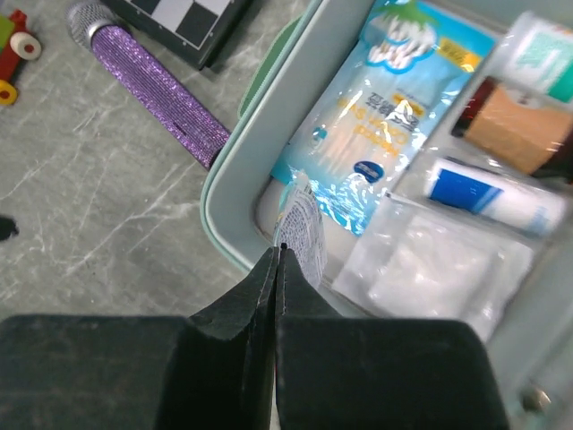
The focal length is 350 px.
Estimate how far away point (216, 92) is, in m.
0.344
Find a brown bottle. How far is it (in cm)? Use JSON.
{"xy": [525, 132], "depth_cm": 21.4}
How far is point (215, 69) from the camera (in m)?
0.346
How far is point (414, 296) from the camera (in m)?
0.251
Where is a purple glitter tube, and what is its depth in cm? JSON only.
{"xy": [185, 118], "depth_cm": 31.3}
